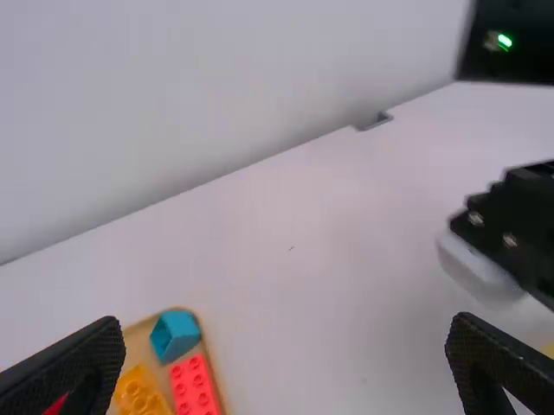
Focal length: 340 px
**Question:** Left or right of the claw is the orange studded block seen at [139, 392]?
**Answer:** Left, I think.

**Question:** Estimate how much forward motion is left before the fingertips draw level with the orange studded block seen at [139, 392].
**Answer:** About 11.1 cm, forward only.

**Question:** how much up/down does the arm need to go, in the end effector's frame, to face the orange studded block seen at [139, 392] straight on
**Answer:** Jog 18.2 cm down.

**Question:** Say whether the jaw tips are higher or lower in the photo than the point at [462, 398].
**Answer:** In the photo, the jaw tips appear higher than the point at [462, 398].

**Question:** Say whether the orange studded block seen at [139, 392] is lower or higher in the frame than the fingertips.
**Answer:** The orange studded block seen at [139, 392] is lower in the frame.

